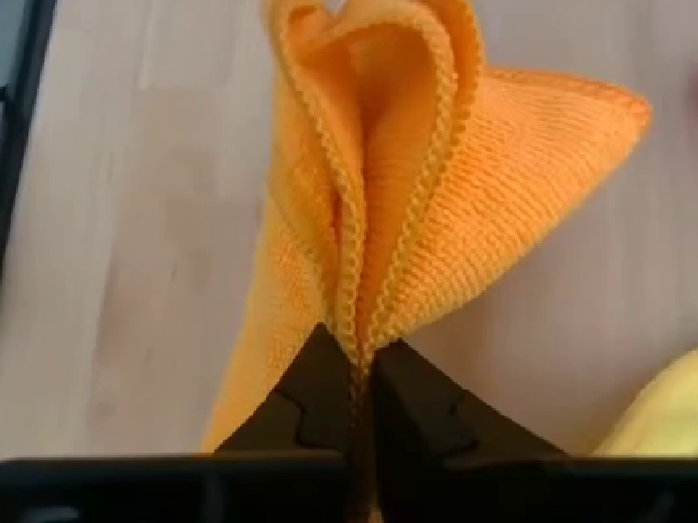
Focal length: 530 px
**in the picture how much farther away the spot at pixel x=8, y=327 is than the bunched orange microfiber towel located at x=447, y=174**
Approx. 11.6cm.

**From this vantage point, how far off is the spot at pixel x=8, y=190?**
Approx. 23.5cm.

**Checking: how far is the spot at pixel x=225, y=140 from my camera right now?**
Approx. 21.7cm.

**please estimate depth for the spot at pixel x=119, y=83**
Approx. 23.6cm.

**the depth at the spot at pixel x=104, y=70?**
Approx. 24.0cm.

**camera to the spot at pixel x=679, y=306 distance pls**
Approx. 17.0cm.

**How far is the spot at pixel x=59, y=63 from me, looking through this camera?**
Approx. 24.7cm.

